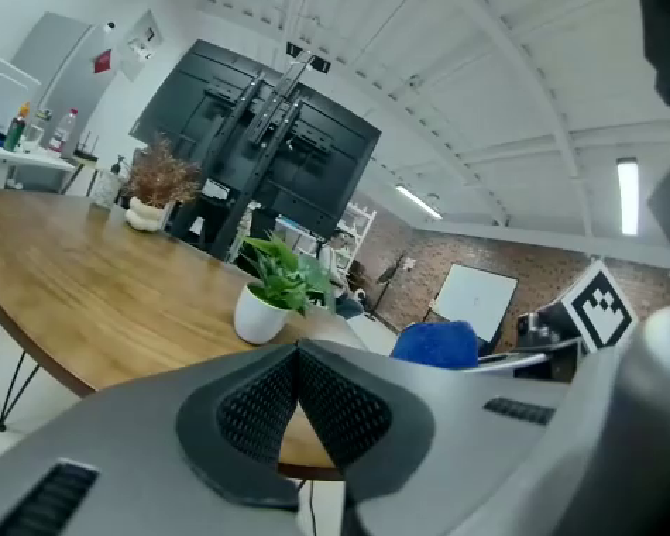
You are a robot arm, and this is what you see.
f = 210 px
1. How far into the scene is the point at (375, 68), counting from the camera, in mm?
1684 mm.
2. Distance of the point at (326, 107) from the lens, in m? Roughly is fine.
0.91 m.
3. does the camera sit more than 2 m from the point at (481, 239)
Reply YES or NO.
YES.
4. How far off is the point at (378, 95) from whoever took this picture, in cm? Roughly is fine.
198 cm.
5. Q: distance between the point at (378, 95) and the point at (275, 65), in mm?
1461 mm.
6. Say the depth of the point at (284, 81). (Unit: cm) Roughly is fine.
73 cm.
